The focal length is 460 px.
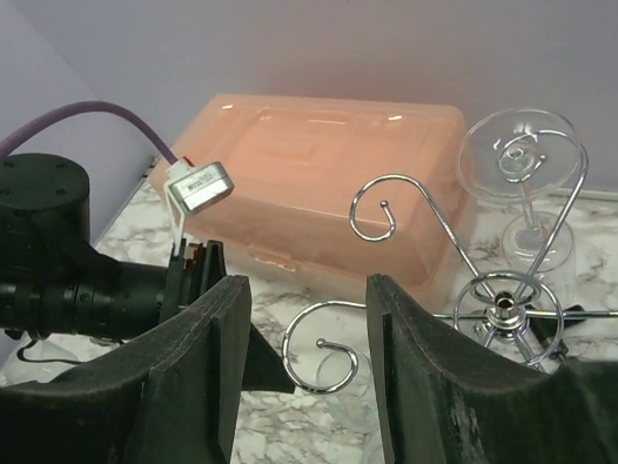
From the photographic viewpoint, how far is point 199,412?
0.09 metres

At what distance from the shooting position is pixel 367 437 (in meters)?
0.55

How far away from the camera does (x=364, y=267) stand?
0.53 m

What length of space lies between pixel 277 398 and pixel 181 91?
56.2 cm

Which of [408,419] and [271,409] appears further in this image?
[271,409]

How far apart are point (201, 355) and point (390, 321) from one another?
0.04 m

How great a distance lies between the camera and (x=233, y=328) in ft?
0.40

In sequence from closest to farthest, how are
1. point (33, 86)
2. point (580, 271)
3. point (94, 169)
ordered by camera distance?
point (580, 271), point (33, 86), point (94, 169)

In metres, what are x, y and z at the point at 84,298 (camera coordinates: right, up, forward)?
(-0.146, -0.043, 0.304)

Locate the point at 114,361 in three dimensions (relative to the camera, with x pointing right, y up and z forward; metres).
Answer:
(-0.034, -0.022, 0.081)

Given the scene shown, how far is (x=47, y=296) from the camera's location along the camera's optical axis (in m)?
0.30

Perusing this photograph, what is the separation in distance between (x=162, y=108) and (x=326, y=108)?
453 millimetres

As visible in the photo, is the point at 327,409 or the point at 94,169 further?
the point at 94,169

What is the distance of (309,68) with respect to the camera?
0.66m

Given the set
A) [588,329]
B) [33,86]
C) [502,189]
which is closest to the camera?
[502,189]

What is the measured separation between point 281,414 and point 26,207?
44.3cm

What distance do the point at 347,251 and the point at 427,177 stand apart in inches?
4.77

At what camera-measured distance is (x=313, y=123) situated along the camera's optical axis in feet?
1.95

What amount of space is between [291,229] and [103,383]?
0.48 meters

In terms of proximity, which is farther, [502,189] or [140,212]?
[140,212]

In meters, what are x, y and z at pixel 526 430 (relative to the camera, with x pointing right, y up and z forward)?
(0.019, -0.017, 0.039)

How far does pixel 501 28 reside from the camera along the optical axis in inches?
19.51

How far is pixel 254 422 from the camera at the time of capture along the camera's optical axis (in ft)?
2.02
